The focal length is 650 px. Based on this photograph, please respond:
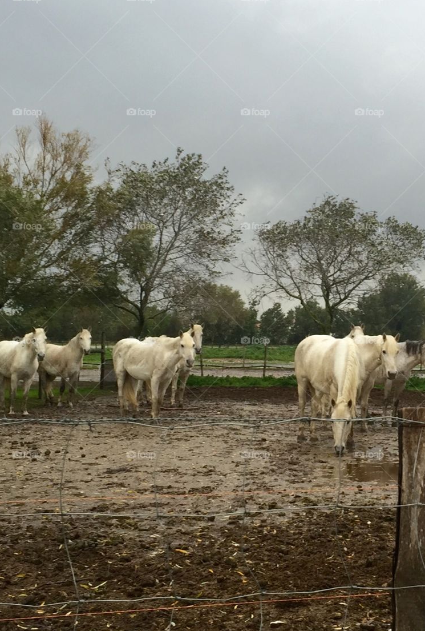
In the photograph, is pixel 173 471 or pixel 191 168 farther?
pixel 191 168

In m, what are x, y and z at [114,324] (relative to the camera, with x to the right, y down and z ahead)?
(-4.25, 0.39, 28.39)

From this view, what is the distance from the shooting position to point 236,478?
7.82 metres

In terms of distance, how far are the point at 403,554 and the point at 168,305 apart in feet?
69.6

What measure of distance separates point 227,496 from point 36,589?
9.50 ft

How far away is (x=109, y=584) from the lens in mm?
4265

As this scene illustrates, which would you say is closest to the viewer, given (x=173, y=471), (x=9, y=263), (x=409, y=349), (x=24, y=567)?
(x=24, y=567)

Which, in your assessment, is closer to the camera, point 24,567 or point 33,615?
point 33,615

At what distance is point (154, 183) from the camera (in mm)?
25045

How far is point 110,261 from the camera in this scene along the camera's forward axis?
2286 centimetres

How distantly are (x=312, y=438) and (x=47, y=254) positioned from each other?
12.7 metres

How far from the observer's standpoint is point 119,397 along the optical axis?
46.9 feet

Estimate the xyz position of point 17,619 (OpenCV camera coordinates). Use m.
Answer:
(-1.12, 1.74, 3.78)

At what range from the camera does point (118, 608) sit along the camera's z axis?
389cm

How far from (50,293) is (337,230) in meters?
13.0

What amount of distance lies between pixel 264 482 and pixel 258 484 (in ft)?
0.37

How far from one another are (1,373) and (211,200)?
13007 mm

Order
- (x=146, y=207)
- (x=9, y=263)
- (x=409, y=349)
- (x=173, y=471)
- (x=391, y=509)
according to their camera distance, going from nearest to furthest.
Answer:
(x=391, y=509) → (x=173, y=471) → (x=409, y=349) → (x=9, y=263) → (x=146, y=207)

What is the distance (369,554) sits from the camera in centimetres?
470

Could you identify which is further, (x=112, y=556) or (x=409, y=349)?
(x=409, y=349)

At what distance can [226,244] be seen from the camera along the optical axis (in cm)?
2545

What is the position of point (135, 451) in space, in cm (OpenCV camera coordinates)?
(-117, 206, 996)

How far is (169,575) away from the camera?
4.33 meters
